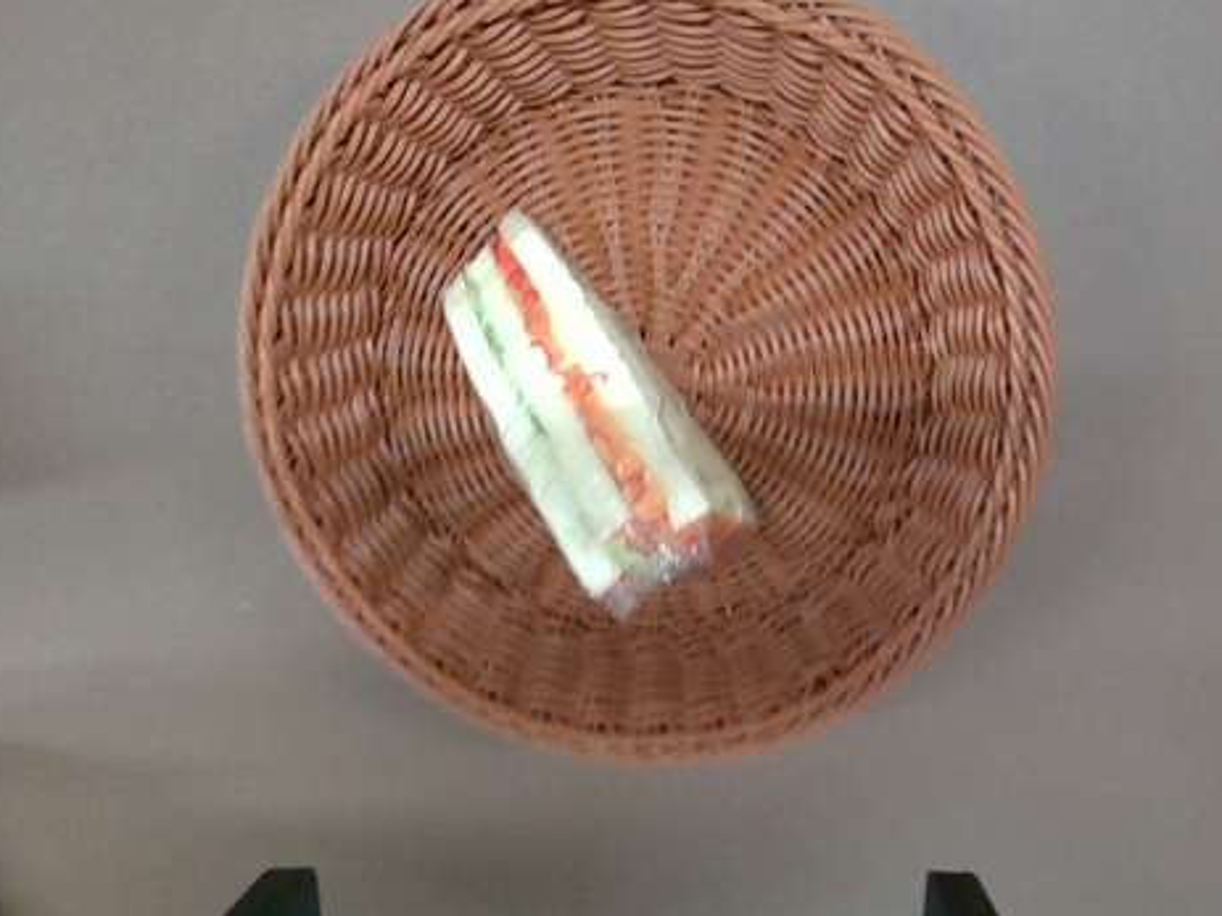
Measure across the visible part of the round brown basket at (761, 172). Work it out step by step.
True span ~ 28.6 cm
Opposite edges: (244, 348), (1051, 348)
Span in the image = 1051 - 244 = 807 px
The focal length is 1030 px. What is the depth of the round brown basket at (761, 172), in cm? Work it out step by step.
Depth = focal length * true span / span in the image = 1030 * 28.6 / 807 = 36.5 cm
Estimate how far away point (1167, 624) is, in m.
0.447
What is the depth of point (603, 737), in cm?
40.8
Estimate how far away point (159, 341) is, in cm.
41.6
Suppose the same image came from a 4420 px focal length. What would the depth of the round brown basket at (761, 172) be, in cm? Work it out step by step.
Depth = focal length * true span / span in the image = 4420 * 28.6 / 807 = 156.6 cm
